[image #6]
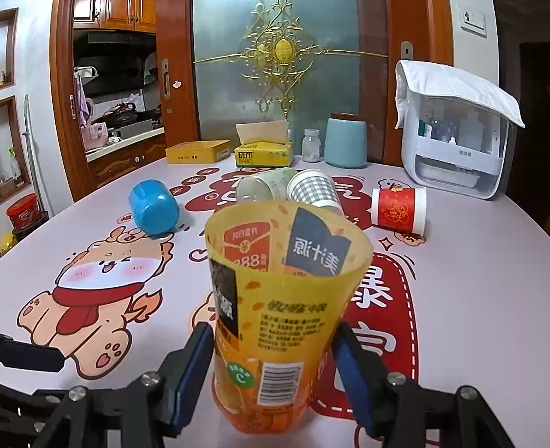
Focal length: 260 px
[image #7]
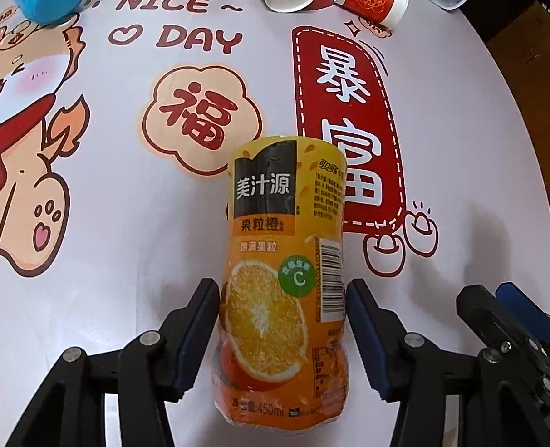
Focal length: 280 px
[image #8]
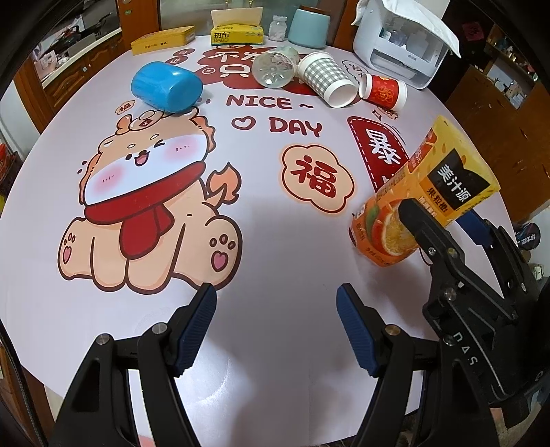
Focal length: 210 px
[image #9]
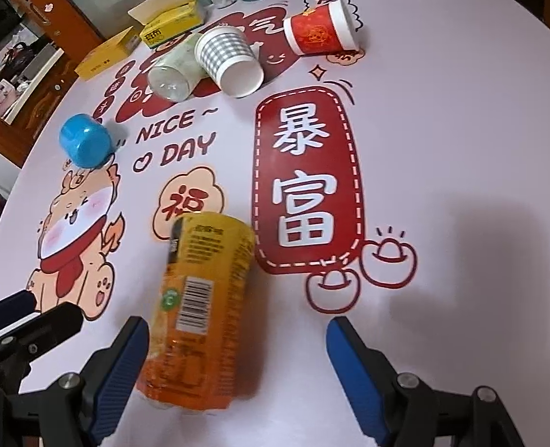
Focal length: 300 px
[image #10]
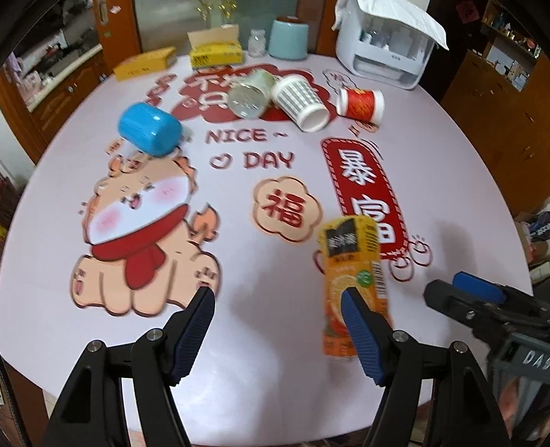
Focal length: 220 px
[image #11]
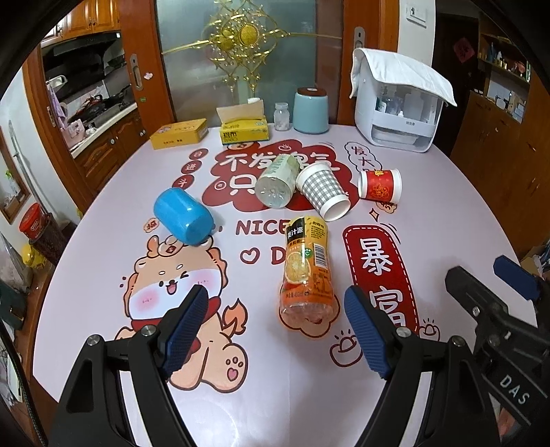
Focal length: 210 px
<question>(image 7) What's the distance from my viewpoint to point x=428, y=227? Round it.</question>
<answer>About 21 cm</answer>
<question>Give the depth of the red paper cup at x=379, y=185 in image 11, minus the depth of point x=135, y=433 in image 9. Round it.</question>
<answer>16 cm</answer>
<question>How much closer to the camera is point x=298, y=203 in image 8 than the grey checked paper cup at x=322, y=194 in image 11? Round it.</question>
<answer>13 cm</answer>
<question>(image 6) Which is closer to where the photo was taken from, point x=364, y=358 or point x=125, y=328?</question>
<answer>Point x=364, y=358</answer>
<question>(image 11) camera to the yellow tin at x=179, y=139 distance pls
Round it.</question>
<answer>About 56 cm</answer>
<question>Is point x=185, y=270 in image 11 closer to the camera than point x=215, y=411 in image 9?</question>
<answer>Nope</answer>
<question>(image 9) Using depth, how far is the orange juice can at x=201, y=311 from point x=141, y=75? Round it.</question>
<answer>About 51 cm</answer>
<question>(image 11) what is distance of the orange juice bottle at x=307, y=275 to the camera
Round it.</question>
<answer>About 22 cm</answer>
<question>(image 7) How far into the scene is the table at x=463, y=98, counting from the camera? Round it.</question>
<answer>About 29 cm</answer>
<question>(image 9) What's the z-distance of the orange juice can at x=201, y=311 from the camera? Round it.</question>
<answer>About 16 cm</answer>
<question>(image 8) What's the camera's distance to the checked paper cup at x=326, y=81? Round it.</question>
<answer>About 24 cm</answer>
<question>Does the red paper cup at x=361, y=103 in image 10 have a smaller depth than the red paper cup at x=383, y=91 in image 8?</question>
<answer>Nope</answer>
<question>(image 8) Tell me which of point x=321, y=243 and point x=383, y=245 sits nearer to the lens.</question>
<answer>Point x=383, y=245</answer>
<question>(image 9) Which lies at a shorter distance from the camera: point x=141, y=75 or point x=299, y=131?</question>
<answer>Point x=299, y=131</answer>
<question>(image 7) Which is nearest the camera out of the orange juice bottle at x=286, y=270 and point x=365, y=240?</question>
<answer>The orange juice bottle at x=286, y=270</answer>
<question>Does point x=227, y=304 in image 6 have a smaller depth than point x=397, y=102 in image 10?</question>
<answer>Yep</answer>
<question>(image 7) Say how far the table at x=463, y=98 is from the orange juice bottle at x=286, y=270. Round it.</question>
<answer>About 37 cm</answer>
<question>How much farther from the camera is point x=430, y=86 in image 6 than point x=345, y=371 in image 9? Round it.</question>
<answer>31 cm</answer>
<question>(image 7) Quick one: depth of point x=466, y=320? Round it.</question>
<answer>About 11 cm</answer>
